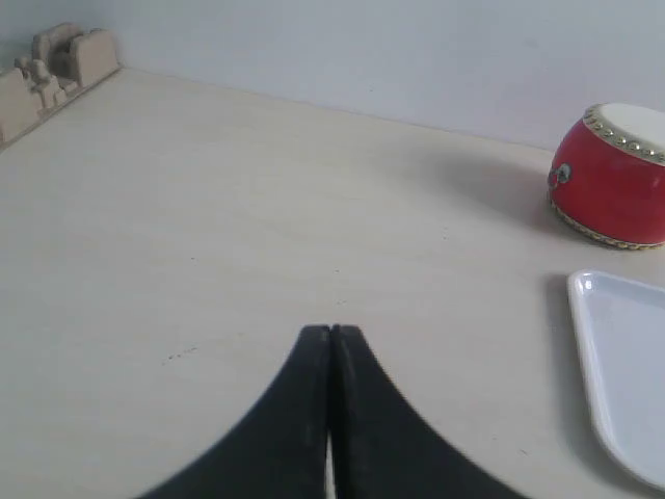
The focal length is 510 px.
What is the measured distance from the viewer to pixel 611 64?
1.981ft

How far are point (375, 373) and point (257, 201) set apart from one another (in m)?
0.394

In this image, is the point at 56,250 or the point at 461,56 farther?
the point at 461,56

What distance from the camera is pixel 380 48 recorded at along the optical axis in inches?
24.66

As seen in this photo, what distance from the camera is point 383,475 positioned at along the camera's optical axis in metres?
0.063

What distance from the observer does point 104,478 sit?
0.257 meters

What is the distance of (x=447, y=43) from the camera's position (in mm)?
612

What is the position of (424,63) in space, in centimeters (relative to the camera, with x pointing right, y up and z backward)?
(11.5, 19.9, -63.0)

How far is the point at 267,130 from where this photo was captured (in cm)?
59.7

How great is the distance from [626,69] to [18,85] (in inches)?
25.82

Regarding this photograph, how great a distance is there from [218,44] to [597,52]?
0.455 m

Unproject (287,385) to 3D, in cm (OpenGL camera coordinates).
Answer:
(-0.7, -2.7, -8.8)

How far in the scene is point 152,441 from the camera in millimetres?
276

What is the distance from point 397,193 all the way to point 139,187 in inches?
9.80

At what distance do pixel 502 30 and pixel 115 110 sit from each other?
1.481 ft

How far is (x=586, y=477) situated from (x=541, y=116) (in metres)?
0.468

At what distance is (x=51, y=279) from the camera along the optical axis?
0.360m

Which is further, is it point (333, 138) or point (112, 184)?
point (333, 138)

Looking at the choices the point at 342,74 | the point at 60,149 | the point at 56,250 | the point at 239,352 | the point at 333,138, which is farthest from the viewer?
the point at 342,74

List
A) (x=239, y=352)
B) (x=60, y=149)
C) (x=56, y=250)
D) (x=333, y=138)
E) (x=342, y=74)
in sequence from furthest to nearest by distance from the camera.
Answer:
(x=342, y=74) → (x=333, y=138) → (x=60, y=149) → (x=56, y=250) → (x=239, y=352)

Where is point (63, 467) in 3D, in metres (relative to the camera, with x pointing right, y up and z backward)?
(-0.134, -0.121, -0.259)

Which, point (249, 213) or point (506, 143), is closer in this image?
point (249, 213)

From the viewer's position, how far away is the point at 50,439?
269 mm
